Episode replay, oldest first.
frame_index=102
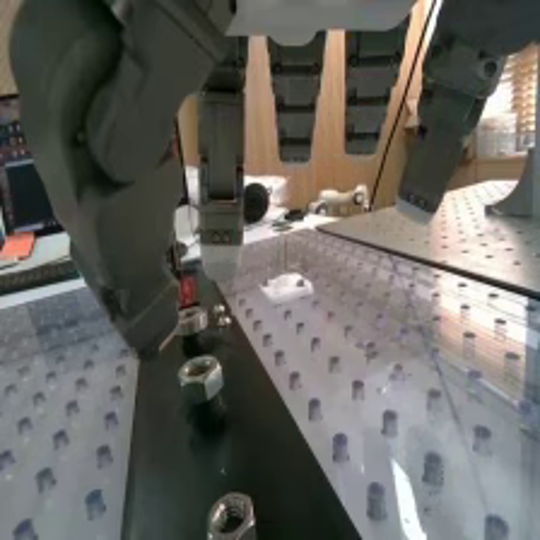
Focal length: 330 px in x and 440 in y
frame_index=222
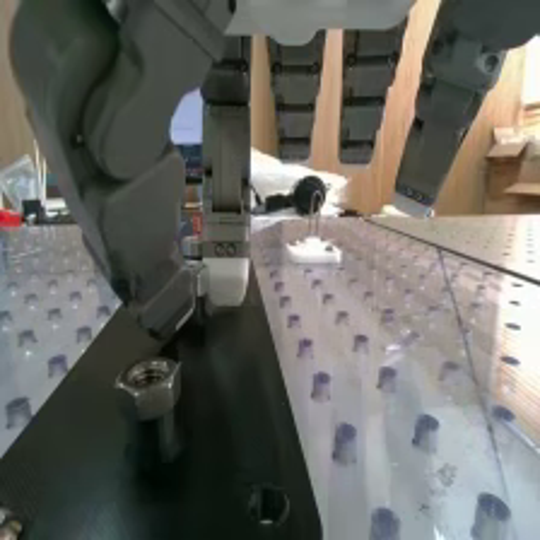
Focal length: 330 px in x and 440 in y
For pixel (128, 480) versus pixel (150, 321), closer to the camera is pixel (128, 480).
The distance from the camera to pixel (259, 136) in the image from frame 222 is 2785mm.
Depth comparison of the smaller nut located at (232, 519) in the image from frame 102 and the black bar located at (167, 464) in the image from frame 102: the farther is the black bar.
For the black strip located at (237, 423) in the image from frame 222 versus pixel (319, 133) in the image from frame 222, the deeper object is pixel (319, 133) in the image from frame 222.
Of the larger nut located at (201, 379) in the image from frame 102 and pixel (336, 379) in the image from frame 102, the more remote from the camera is pixel (336, 379) in the image from frame 102.
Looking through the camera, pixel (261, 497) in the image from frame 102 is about 112mm away.
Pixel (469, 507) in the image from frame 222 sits 72mm from the camera.
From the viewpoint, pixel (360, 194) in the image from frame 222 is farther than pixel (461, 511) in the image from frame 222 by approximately 2769mm.
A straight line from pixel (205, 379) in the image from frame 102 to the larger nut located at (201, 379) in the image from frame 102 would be 2mm long.
